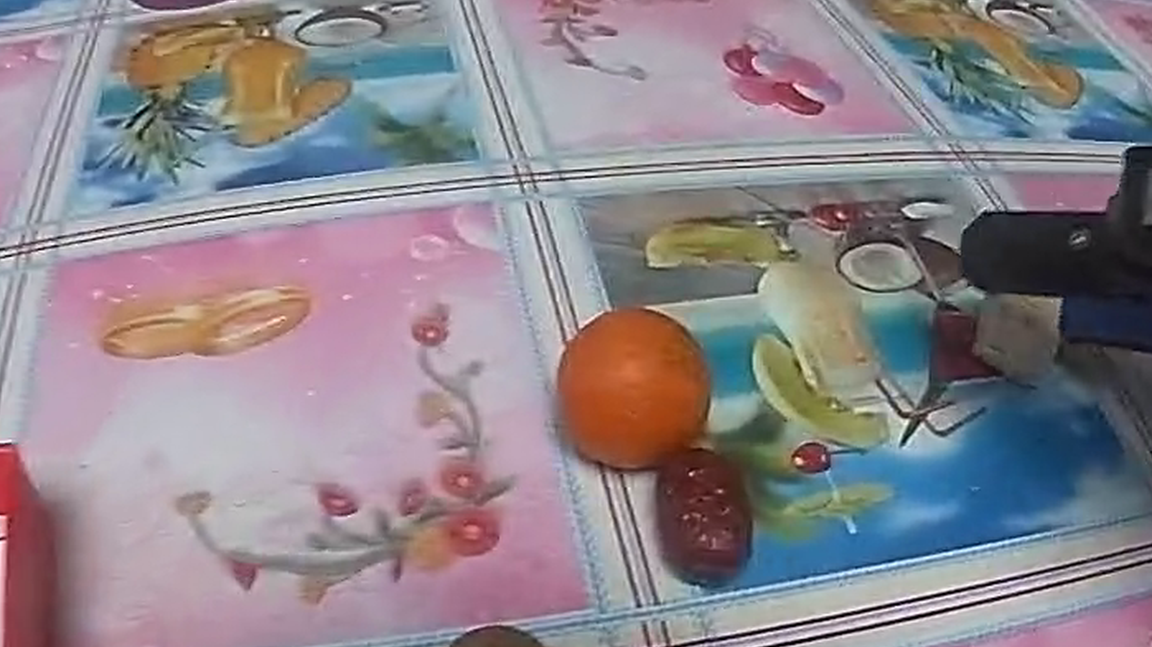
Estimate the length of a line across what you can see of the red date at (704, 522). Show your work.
True size ≈ 2.8 cm
Edges: (704, 446), (704, 585)
Size in the image = 585 - 446 = 139 px
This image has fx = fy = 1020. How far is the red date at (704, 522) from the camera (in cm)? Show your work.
Depth = focal length × true size / size in the image = 1020 × 2.8 / 139 = 20.5 cm
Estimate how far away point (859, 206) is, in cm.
28.0
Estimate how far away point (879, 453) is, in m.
0.23
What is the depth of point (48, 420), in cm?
23.2
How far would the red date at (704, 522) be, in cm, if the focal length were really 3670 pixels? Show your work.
Depth = focal length × true size / size in the image = 3670 × 2.8 / 139 = 73.9 cm
